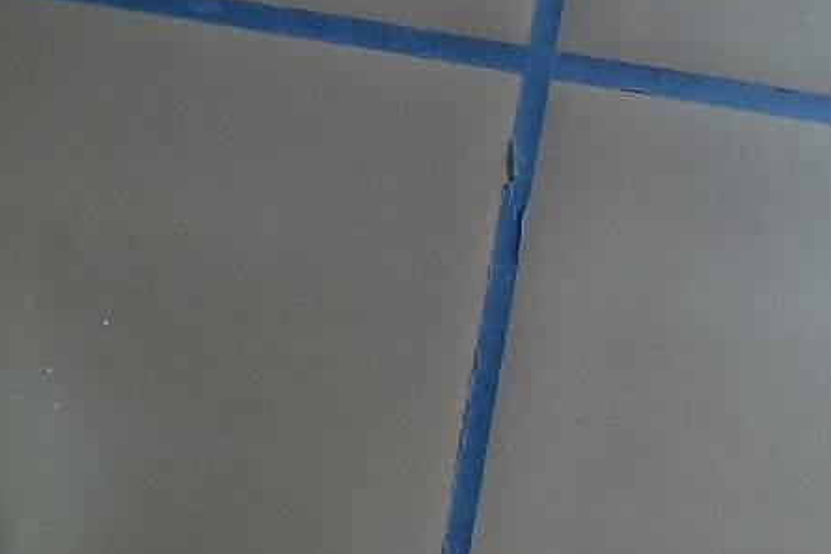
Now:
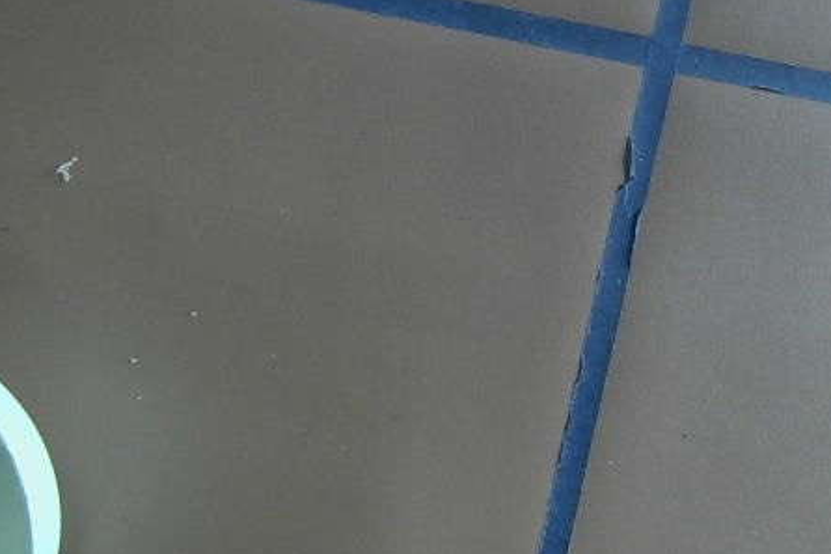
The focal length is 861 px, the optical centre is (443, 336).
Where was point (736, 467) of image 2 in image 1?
[627, 446]
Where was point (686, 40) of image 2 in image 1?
[559, 48]
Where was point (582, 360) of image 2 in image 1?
[477, 352]
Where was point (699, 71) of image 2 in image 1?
[573, 76]
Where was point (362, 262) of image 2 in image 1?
[265, 266]
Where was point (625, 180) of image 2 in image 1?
[509, 180]
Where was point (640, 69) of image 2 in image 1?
[518, 77]
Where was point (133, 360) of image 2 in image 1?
[48, 370]
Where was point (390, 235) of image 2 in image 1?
[290, 240]
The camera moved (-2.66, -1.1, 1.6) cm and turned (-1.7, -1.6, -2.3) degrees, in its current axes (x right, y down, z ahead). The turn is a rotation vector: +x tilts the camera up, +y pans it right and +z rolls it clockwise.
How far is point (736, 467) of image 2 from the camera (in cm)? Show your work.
Same point in image 1: (627, 446)
Lens distortion: small
Corrected for the turn = (627, 446) rotated by (1.7, 1.6, 2.3) degrees = (648, 429)
Disparity in x = 648 - 736 = -88 px
Pixels from centre = 648 - 443 = 205 px
Depth = (focal length · move right - pixels from centre · move ahead) / disparity = (861 · (-2.66) - 205 · 1.6) / (-88) = (-2290.26 - 328) / (-88) = -2618.26 / (-88) = 29.8 cm
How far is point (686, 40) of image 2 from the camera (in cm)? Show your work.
Same point in image 1: (559, 48)
Lens distortion: small
Corrected for the turn = (559, 48) rotated by (1.7, 1.6, 2.3) degrees = (597, 23)
Disparity in x = 597 - 686 = -89 px
Pixels from centre = 597 - 443 = 154 px
Depth = (focal length · move right - pixels from centre · move ahead) / disparity = (861 · (-2.66) - 154 · 1.6) / (-89) = (-2290.26 - 246.4) / (-89) = -2536.66 / (-89) = 28.5 cm
